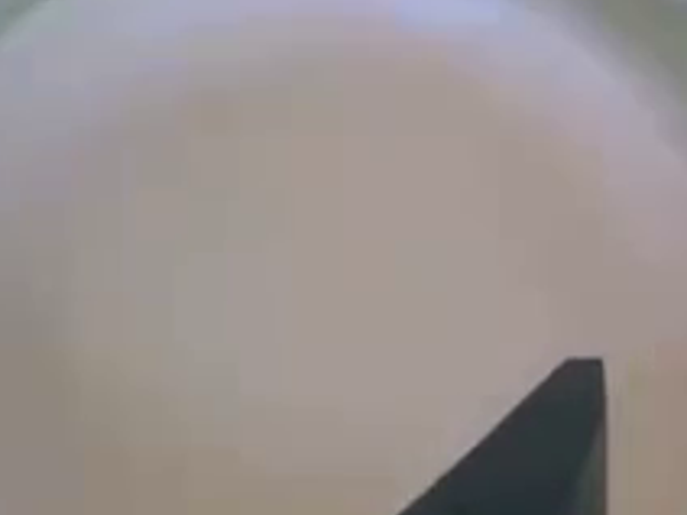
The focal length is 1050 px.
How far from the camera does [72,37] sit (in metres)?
0.353

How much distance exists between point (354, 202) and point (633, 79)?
0.119 m

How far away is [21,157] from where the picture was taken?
0.339m

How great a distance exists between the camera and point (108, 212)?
0.346 metres

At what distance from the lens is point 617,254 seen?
1.222 ft

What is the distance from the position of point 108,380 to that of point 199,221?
59 mm

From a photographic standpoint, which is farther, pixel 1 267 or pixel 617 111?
pixel 617 111

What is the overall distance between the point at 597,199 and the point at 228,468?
16.4 centimetres

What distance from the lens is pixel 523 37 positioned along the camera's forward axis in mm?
388

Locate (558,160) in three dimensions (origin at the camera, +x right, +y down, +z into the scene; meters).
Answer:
(0.080, -0.036, 0.387)

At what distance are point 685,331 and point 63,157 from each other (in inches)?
8.14

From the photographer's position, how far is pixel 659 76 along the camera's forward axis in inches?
16.40

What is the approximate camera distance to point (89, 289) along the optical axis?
33.6cm

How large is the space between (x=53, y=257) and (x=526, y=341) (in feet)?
0.481

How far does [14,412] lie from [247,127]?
11.5cm

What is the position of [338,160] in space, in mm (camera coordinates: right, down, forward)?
(0, -33, 371)

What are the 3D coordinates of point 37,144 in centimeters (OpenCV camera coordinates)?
(-8.8, -3.4, 34.2)

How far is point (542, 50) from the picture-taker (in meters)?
0.388

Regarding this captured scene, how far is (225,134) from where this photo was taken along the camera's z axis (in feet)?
1.192
